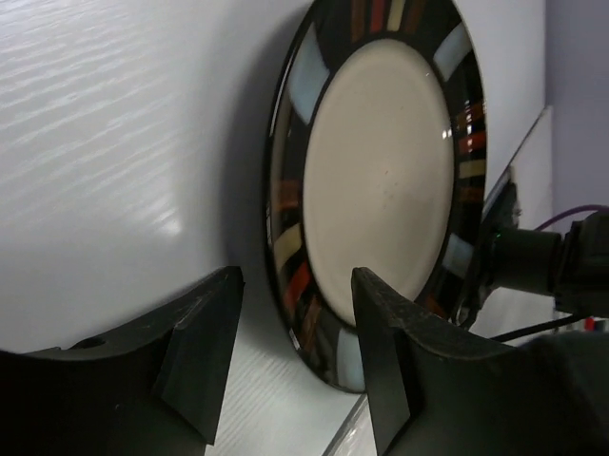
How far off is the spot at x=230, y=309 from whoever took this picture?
13.4 cm.
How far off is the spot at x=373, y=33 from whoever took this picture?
17.7 cm.
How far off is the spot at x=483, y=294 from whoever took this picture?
38.2 cm.
